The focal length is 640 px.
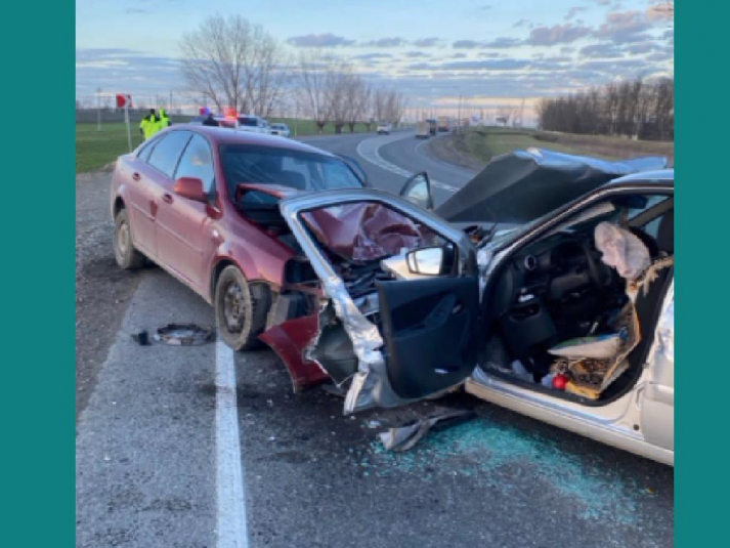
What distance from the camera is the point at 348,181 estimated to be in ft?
20.7

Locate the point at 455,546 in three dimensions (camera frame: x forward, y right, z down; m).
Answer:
(2.83, 0.40, 1.20)

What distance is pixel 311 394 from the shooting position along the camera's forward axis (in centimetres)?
445

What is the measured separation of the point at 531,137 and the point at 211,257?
133 ft

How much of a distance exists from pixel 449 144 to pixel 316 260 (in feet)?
158

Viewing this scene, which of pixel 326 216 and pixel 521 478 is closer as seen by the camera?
pixel 521 478

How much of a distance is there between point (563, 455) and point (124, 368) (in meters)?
3.13

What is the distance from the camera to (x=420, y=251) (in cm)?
379

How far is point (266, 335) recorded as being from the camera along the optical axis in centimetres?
435

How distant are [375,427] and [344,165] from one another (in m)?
3.29

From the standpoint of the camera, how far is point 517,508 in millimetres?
3138

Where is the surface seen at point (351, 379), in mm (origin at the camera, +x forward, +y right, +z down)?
(3946, -81, 646)

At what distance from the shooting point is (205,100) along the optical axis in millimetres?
22783

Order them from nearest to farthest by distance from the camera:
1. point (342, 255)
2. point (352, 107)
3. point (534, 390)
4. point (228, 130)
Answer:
1. point (534, 390)
2. point (342, 255)
3. point (228, 130)
4. point (352, 107)

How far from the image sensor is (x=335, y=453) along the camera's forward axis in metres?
3.64

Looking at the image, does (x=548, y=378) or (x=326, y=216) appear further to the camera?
(x=326, y=216)

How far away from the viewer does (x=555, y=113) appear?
99.5 feet

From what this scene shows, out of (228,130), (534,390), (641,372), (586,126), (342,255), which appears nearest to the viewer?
(641,372)

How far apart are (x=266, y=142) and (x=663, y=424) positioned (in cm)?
448

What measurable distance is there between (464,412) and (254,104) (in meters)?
22.3

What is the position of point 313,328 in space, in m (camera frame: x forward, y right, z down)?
(4.23, -0.34, 0.36)

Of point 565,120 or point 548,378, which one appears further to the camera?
point 565,120

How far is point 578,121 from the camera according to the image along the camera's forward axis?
3020 centimetres
